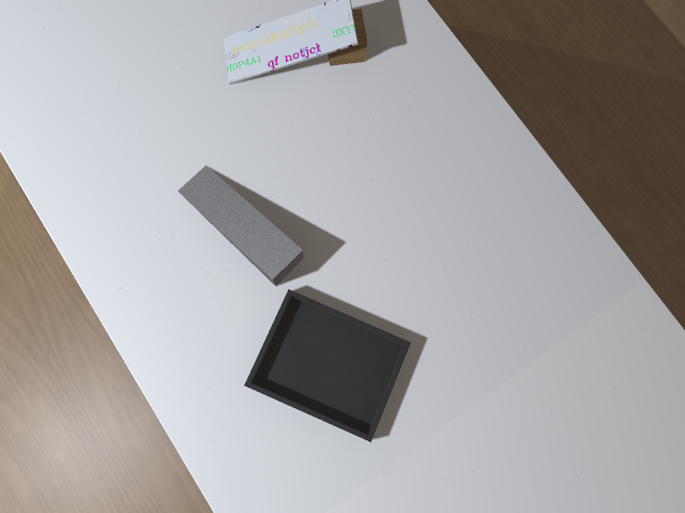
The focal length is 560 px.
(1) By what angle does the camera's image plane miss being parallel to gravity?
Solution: 78°.
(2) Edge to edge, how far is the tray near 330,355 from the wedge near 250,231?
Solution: 0.016 m.
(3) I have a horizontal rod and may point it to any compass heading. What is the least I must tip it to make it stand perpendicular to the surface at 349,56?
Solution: 0°.
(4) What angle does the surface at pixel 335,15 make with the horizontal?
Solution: 20°.
